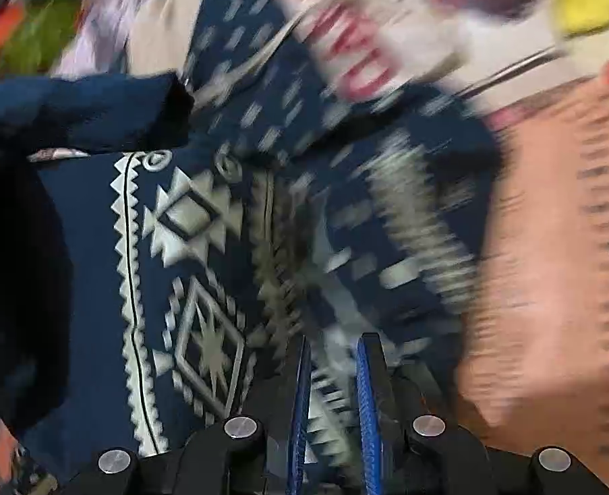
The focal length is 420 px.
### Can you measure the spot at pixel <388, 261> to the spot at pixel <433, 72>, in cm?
12

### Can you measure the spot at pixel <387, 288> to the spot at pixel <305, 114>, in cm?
11

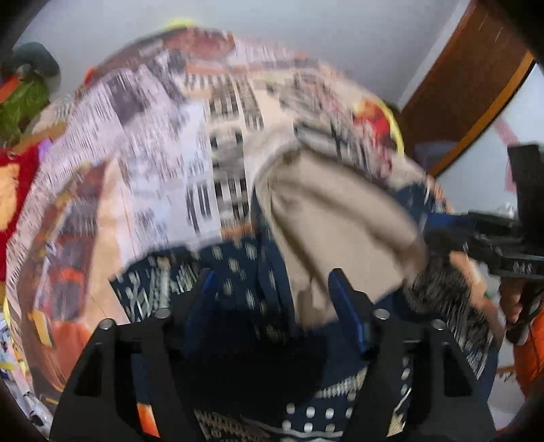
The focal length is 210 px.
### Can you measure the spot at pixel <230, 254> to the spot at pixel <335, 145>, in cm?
21

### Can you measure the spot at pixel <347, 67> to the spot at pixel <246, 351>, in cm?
190

